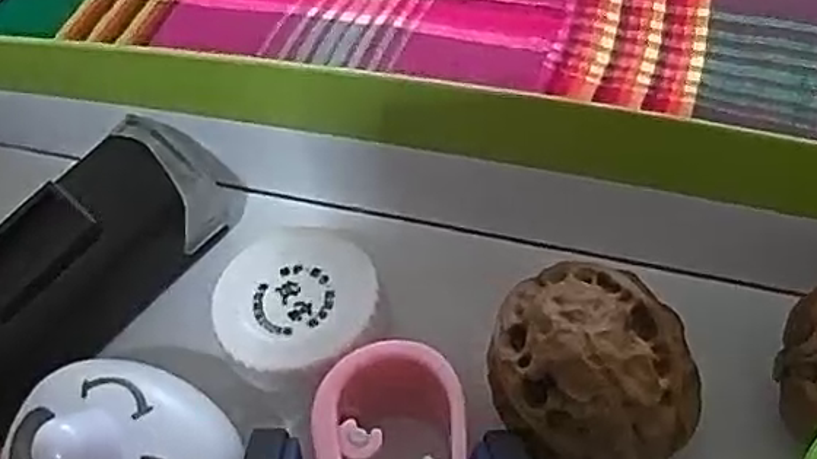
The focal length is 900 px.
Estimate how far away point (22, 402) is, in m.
0.14
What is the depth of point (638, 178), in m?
0.13
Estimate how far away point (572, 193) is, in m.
0.14
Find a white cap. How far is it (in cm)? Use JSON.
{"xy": [296, 306], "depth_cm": 13.5}
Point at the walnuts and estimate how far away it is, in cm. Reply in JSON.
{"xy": [595, 372], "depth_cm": 11.2}
